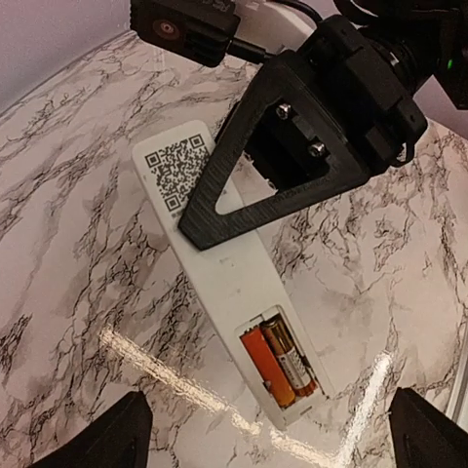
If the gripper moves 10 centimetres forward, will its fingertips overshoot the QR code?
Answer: Yes.
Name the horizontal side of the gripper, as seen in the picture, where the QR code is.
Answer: Left.
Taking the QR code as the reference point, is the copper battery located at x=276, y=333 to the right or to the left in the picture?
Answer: Right.
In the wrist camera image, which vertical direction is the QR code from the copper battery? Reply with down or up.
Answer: Up.
